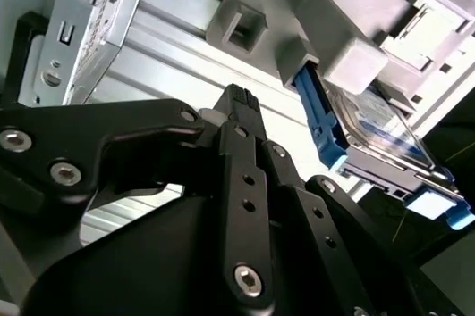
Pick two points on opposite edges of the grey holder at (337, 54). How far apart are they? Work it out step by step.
Physical span ≈ 2.8 cm
Edges: (317, 56), (352, 22)
Apparent span = √((352 - 317)² + (56 - 22)²) = 49 px
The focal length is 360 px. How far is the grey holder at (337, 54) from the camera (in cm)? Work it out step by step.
Distance = focal length × physical span / apparent span = 360 × 2.8 / 49 = 20.6 cm
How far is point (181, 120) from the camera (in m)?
0.111
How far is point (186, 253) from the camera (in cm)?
7.4
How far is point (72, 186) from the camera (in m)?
0.070
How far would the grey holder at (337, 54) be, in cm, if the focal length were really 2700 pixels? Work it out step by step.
Distance = focal length × physical span / apparent span = 2700 × 2.8 / 49 = 154.3 cm
